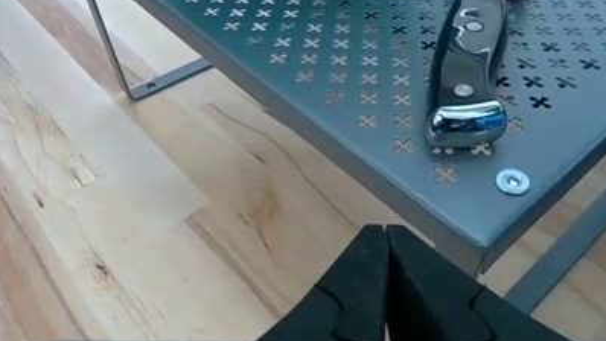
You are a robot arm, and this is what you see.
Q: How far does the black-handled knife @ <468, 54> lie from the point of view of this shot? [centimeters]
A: Approx. 15.6 cm.
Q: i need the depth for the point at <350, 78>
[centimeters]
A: Approx. 17.3 cm.
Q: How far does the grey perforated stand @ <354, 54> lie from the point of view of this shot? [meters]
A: Approx. 0.184 m.
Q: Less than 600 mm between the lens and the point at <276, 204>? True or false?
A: True.
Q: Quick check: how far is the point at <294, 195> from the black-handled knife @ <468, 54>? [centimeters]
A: Approx. 18.1 cm.
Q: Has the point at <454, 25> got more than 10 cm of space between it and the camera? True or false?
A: True.
